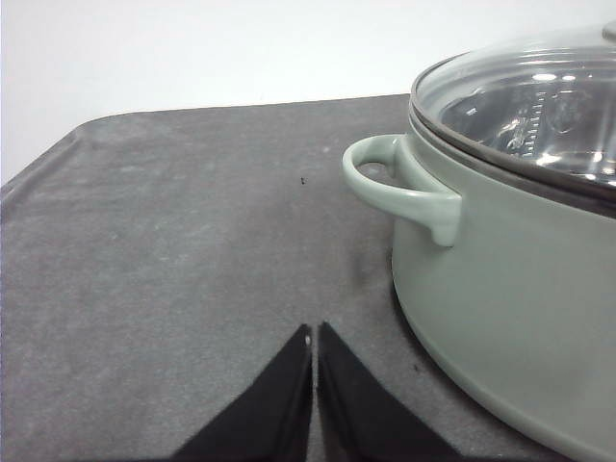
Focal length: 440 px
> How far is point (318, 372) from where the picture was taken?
Approximately 12.4 centimeters.
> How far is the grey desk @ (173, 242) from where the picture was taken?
Approximately 39.1 centimeters.
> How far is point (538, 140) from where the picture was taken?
Approximately 31.9 centimeters.
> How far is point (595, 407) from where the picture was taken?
Approximately 16.7 centimeters.
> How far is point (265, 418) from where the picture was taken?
Approximately 7.9 centimeters.
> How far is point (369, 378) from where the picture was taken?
Approximately 9.5 centimeters.
